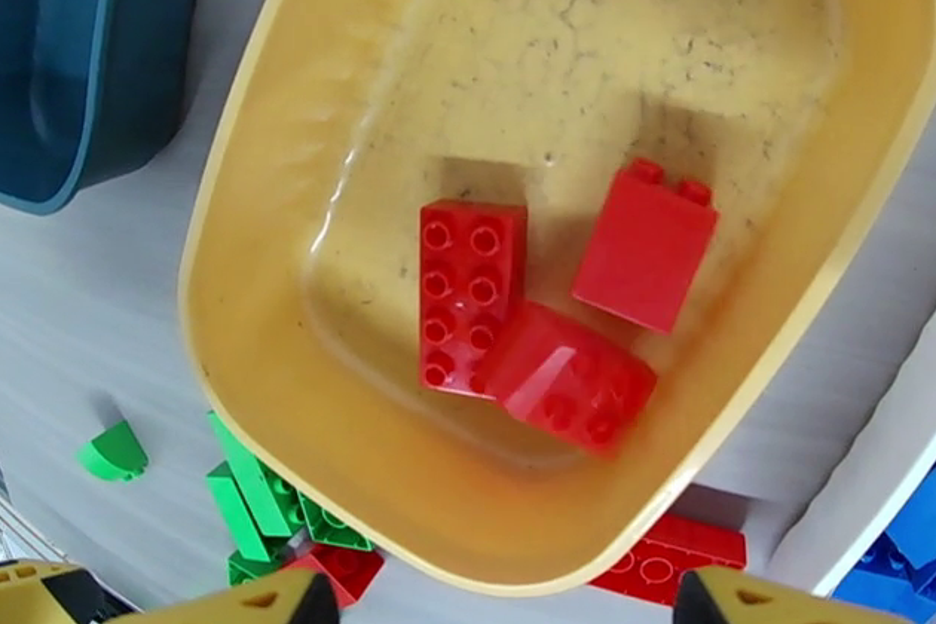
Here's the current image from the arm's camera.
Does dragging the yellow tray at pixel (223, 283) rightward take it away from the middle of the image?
No.

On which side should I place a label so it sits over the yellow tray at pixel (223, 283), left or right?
Left.

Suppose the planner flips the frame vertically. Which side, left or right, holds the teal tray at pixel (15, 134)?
Left.

